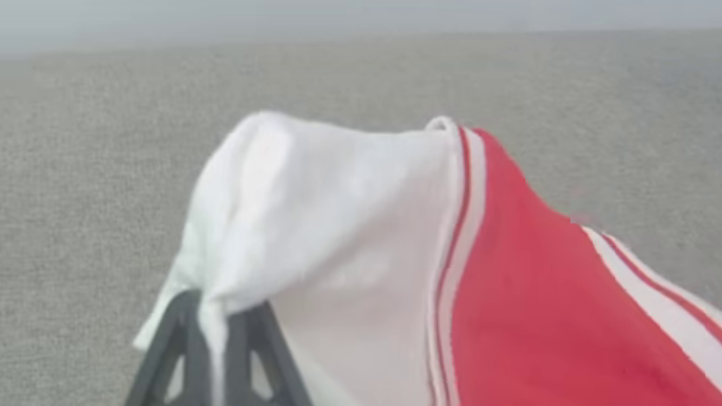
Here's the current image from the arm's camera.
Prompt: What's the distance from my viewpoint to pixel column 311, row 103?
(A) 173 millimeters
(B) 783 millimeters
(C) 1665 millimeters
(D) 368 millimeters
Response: (D)

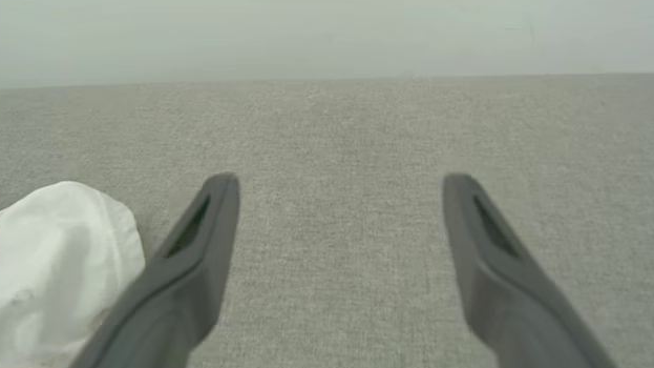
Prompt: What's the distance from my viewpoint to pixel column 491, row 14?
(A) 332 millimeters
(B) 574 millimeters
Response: (B)

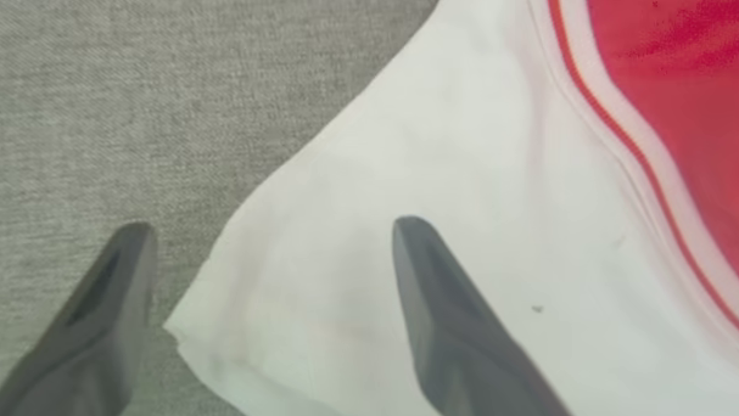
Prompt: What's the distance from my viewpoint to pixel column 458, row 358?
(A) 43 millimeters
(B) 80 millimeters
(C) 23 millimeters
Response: (B)

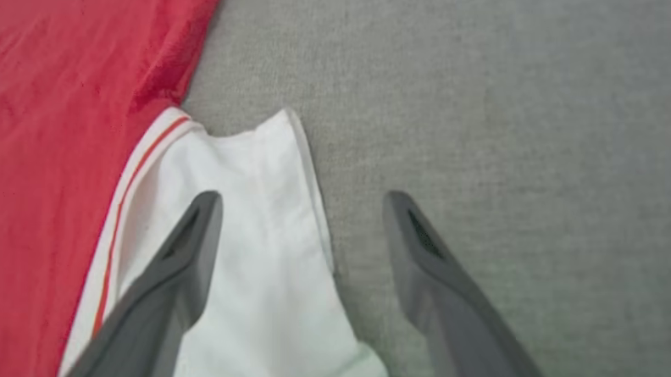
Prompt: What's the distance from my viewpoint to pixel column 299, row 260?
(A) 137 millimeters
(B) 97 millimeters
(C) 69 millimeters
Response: (A)

